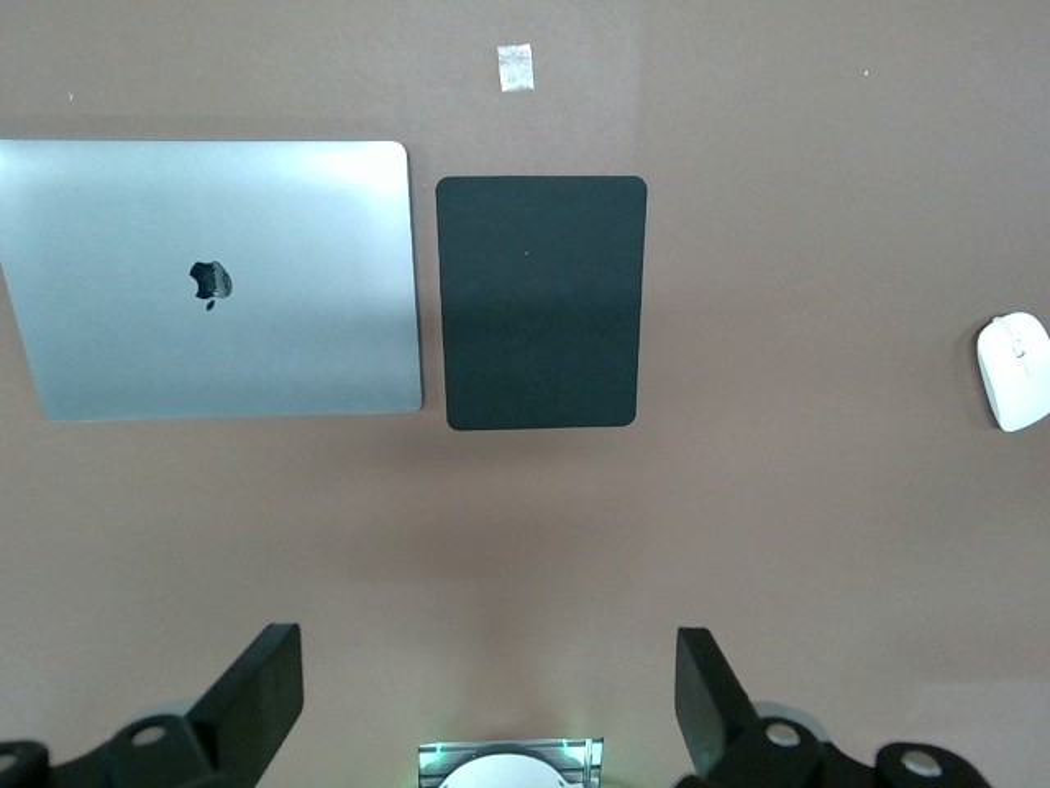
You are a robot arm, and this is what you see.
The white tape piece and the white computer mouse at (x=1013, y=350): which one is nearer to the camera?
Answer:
Should be the white tape piece.
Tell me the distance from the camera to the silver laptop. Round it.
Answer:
The silver laptop sits about 48 centimetres away.
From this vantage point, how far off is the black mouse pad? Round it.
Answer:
Looks like 51 centimetres.
